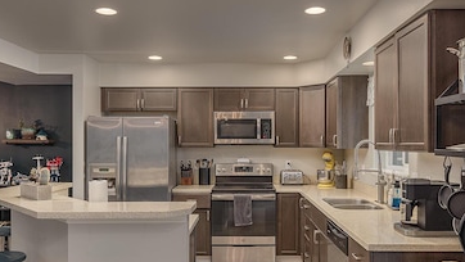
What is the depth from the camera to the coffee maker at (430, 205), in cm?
262.1
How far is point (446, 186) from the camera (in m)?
2.55
